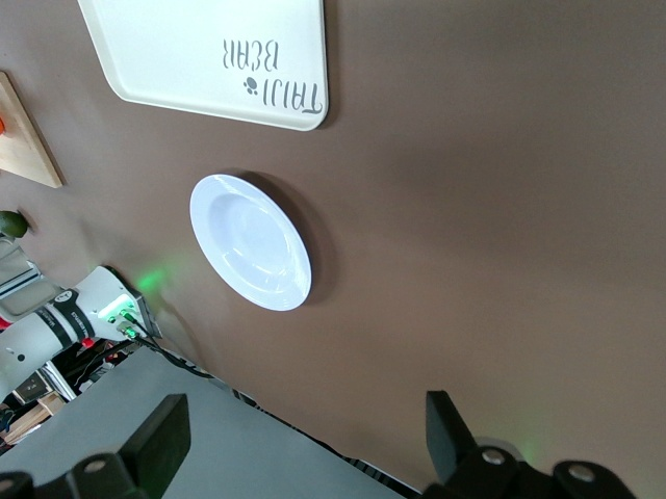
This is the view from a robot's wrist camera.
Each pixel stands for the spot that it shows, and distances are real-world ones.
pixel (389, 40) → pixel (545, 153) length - 16.0 centimeters
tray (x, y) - (208, 52)
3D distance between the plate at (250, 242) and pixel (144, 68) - 27.3 centimeters
